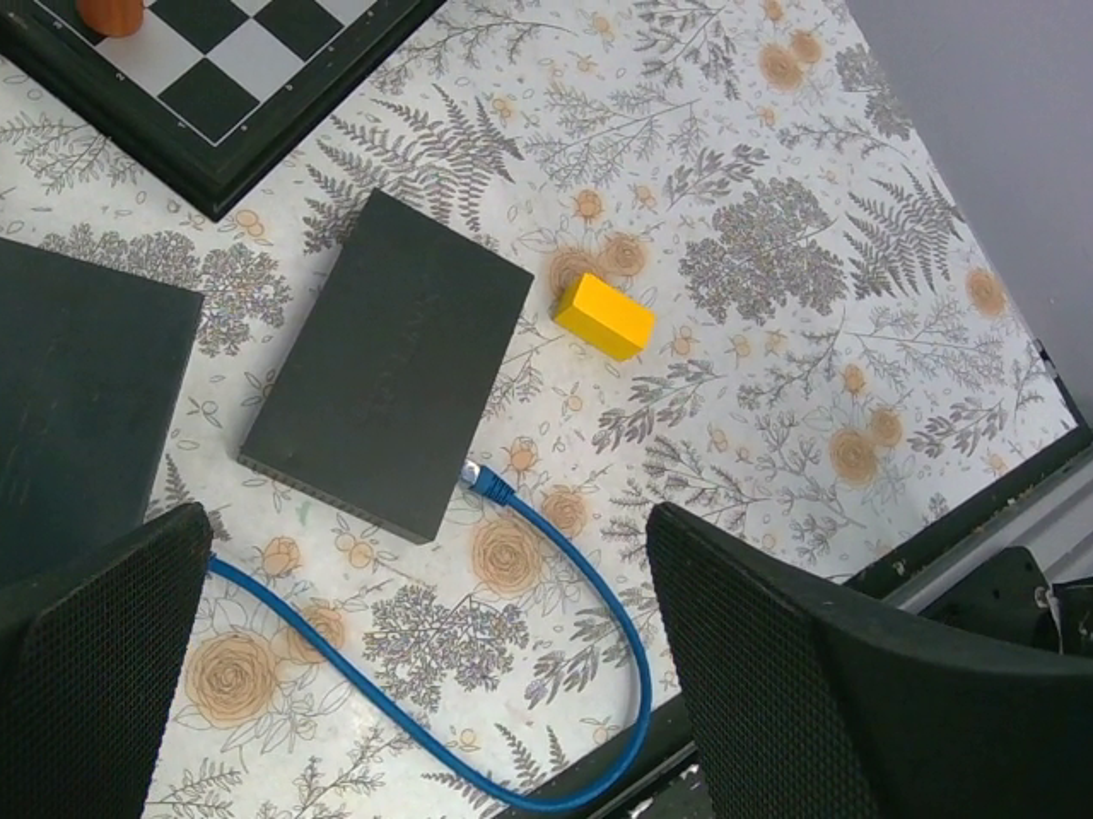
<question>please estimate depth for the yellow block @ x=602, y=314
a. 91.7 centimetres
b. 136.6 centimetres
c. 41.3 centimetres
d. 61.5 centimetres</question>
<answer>c. 41.3 centimetres</answer>
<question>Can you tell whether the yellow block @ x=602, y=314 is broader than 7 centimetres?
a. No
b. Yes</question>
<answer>a. No</answer>
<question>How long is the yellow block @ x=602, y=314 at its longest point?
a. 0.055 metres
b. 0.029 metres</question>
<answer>a. 0.055 metres</answer>
